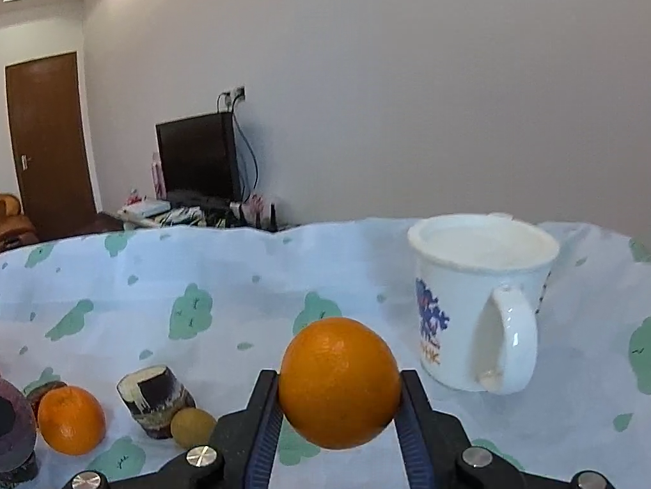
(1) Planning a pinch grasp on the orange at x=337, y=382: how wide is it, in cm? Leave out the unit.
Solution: 3.6
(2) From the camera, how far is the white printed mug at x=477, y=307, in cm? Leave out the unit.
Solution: 21.1
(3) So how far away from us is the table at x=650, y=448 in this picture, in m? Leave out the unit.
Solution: 0.157
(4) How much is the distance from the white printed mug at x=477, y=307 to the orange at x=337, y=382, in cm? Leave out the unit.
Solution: 13.7
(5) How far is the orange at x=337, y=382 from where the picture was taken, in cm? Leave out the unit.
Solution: 9.9
